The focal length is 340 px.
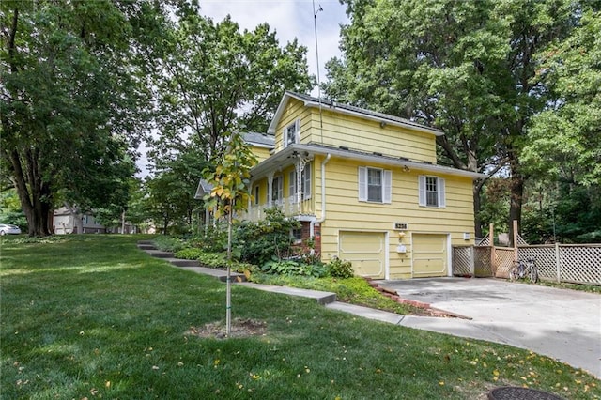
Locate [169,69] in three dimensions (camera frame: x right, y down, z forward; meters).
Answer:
(-8.32, -8.26, 21.86)

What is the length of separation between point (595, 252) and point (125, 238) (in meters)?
21.7

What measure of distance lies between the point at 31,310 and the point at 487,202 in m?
22.4

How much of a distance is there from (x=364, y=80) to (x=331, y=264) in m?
11.4

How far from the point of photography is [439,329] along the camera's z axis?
16.6ft

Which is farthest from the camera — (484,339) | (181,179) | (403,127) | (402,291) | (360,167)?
(181,179)

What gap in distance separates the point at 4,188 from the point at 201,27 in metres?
18.2

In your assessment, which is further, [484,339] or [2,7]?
[2,7]

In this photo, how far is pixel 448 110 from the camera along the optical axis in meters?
14.9

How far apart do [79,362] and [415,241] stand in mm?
11745

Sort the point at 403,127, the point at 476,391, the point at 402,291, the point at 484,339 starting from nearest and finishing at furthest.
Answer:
1. the point at 476,391
2. the point at 484,339
3. the point at 402,291
4. the point at 403,127

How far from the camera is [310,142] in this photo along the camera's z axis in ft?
40.0

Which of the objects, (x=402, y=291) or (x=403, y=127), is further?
(x=403, y=127)

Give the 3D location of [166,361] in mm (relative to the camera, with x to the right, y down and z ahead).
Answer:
(-1224, 1481, 3148)

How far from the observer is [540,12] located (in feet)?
45.0

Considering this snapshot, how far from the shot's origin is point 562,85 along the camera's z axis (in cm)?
1217

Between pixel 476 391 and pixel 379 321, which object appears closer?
pixel 476 391

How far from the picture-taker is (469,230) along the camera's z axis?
1422 cm

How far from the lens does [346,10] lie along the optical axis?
19969 mm

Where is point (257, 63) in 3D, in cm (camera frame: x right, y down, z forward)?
(-262, -838, 2112)

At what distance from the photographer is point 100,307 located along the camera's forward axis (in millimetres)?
4871

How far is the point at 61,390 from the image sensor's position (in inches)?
101

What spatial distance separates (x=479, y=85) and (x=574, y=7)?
4795 millimetres
